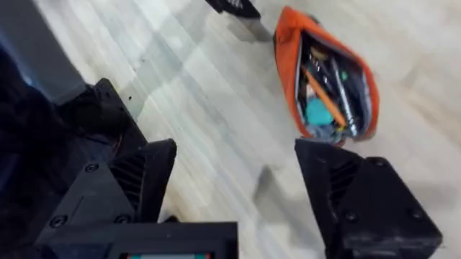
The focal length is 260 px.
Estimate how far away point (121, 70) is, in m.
0.569
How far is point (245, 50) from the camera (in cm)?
47.9
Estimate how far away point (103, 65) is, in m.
0.589
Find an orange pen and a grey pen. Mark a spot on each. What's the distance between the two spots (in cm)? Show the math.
Orange pen: pixel (322, 97), depth ≈ 37.7 cm
Grey pen: pixel (346, 106), depth ≈ 35.9 cm
Difference across the image ≈ 3.0 cm
Depth difference = 37.7 - 35.9 = 1.8 cm
Straight-line distance = √(difference across the image² + depth difference²) = √(3.0² + 1.8²) = 3.5 cm
